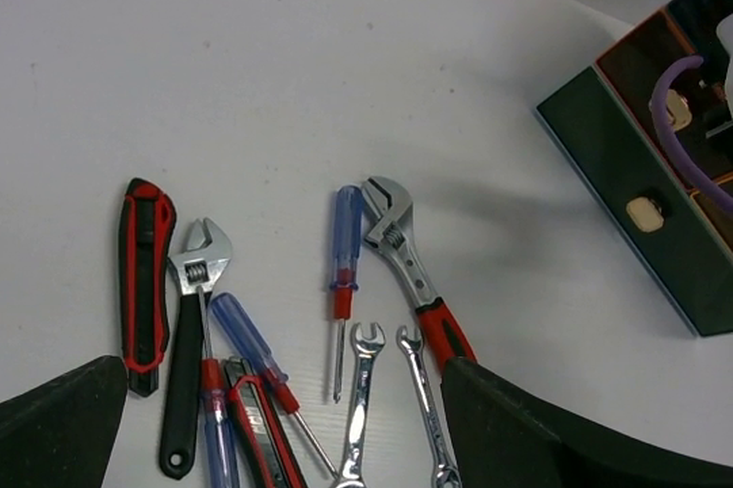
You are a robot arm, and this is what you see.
The dark-handled adjustable wrench seen at (205, 260) would fall on which page of a book spread, right or left, if the image is printed mirrored? Answer in JSON.
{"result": "right"}

Which direction, right or left, is a sideways-moving arm going if it passes over the dark-handled adjustable wrench seen at (205, 260) before the small wrench seen at (445, 472)? Answer in JSON.
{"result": "right"}

When laying out callouts, which side of the red-handled adjustable wrench seen at (388, 201), right or left, is farther from the gripper? Answer in JSON.
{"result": "right"}

